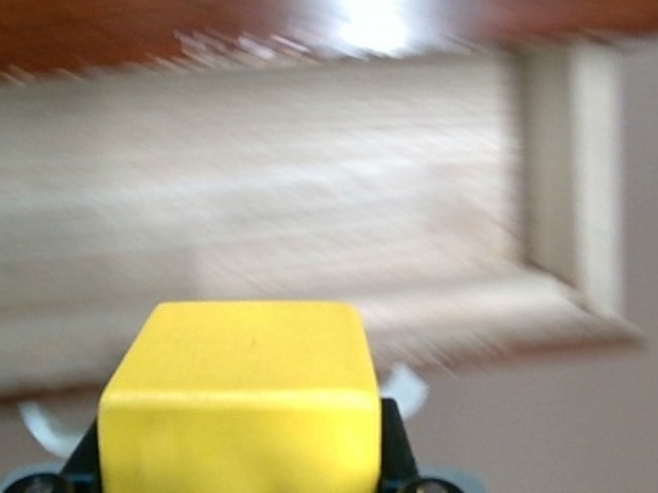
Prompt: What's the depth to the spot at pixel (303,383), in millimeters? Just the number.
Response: 128

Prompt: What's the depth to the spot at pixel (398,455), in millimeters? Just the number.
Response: 133

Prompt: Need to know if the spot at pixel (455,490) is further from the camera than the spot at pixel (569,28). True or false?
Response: False

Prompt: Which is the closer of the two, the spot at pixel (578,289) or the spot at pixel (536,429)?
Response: spot at pixel (578,289)

